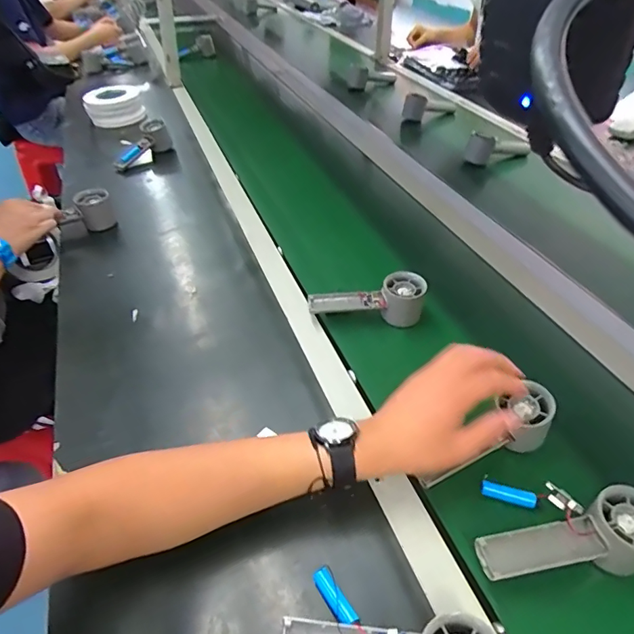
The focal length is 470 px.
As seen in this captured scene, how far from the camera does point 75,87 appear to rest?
1.266m

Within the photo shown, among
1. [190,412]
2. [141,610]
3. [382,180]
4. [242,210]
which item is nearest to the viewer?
[141,610]

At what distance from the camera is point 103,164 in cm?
99.1

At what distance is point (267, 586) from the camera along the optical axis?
1.318 feet

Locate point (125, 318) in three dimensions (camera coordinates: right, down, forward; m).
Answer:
(-0.275, 0.002, 0.669)

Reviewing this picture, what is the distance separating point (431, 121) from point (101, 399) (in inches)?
41.47

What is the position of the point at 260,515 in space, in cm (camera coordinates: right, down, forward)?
(-5.3, 18.4, 43.3)

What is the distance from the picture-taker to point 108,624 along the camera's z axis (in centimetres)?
38.0

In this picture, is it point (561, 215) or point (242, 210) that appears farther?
point (561, 215)

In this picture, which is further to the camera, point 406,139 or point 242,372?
point 406,139

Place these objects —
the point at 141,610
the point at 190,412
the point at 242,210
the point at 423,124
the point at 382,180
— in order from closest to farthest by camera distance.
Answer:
the point at 141,610
the point at 190,412
the point at 242,210
the point at 423,124
the point at 382,180

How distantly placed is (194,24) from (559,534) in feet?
7.783

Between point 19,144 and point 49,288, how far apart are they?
1132 mm

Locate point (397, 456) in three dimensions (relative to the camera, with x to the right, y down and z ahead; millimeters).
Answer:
(72, 124, 412)

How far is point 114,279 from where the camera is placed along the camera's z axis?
2.408 ft

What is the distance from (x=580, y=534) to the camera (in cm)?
40.2

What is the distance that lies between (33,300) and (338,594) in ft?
2.666

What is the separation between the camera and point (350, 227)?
183.3cm

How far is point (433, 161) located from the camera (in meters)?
1.379

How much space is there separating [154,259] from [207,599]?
507 mm

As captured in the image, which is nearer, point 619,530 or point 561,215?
point 619,530

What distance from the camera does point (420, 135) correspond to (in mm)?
1254

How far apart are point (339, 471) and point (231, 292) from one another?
36.6cm
